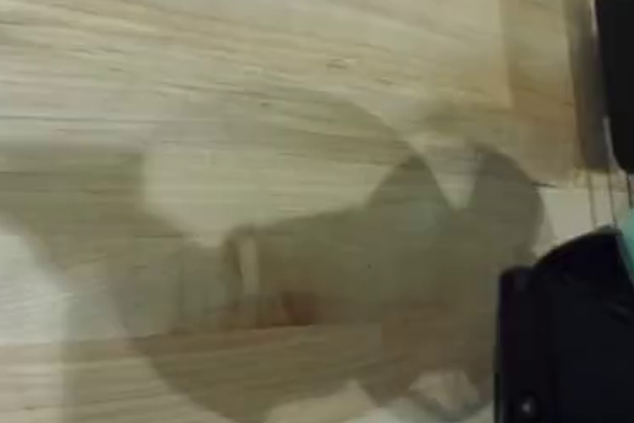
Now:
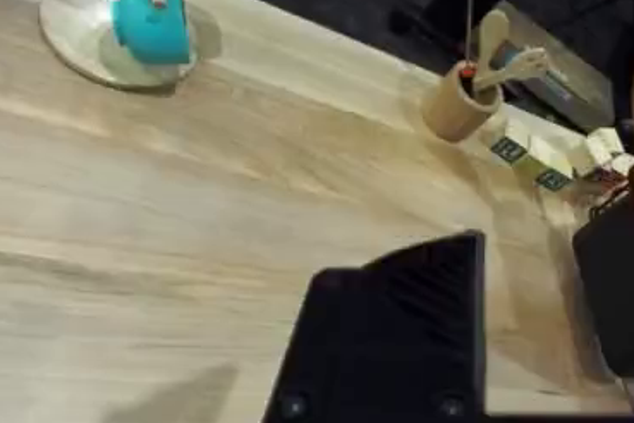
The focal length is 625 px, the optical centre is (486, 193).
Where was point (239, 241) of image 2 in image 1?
out of view
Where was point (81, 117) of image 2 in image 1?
out of view
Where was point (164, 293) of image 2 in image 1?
out of view
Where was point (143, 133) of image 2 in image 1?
out of view
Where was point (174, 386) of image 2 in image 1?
[26, 175]
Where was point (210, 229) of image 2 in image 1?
out of view
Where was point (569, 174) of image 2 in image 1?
out of view
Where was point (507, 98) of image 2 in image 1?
out of view
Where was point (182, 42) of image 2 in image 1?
out of view
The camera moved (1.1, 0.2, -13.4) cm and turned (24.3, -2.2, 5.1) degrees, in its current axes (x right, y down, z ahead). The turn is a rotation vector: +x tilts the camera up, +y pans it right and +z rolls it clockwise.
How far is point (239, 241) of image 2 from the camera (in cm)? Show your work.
In image 1: out of view, so can't triangulate
Depth by eye ≈ 44.9 cm
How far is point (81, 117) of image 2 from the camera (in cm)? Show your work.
In image 1: out of view, so can't triangulate
Depth by eye ≈ 42.2 cm
